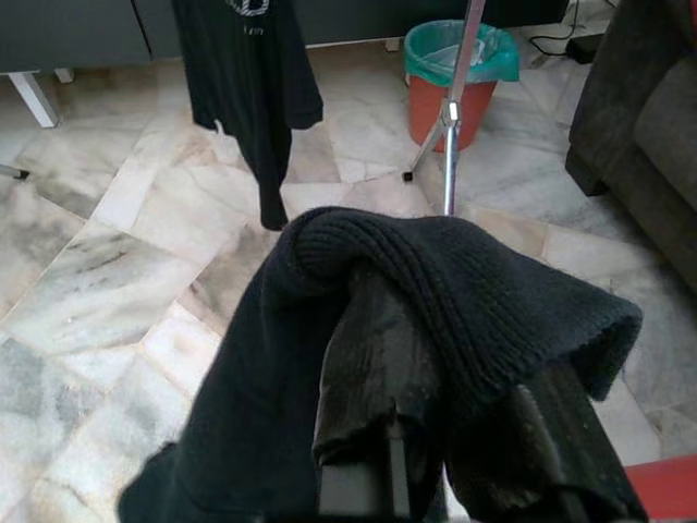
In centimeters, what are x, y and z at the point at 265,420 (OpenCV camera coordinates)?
(-2.3, 4.4, 12.0)

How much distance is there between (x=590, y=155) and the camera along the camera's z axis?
1063mm

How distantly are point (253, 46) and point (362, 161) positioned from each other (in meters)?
0.632

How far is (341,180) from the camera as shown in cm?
115.0

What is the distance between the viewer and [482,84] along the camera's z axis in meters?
1.059

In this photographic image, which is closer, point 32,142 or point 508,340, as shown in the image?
point 508,340

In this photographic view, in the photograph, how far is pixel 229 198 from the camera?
110.2 centimetres

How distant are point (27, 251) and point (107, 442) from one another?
1.705 ft

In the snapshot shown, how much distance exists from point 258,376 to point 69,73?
65.86 inches

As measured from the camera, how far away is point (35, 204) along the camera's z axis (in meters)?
1.090

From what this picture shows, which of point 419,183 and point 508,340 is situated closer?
point 508,340

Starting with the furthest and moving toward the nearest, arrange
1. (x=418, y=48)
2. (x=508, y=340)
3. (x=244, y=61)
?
(x=418, y=48)
(x=244, y=61)
(x=508, y=340)

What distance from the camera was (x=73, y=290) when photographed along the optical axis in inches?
36.98

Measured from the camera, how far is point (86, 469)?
0.735 m

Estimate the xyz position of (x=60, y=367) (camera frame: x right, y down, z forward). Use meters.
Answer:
(-0.551, 0.211, 0.836)

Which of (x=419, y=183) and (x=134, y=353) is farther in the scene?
(x=419, y=183)

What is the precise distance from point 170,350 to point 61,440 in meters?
0.225

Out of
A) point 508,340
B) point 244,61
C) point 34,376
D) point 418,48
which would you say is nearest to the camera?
point 508,340

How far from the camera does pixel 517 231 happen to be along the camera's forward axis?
41.54 inches

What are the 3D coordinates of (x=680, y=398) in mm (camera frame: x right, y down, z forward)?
(629, 268, 836)

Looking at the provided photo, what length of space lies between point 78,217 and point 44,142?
0.347 metres

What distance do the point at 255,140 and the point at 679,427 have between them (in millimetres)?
911

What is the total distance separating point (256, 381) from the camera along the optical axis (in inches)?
4.53
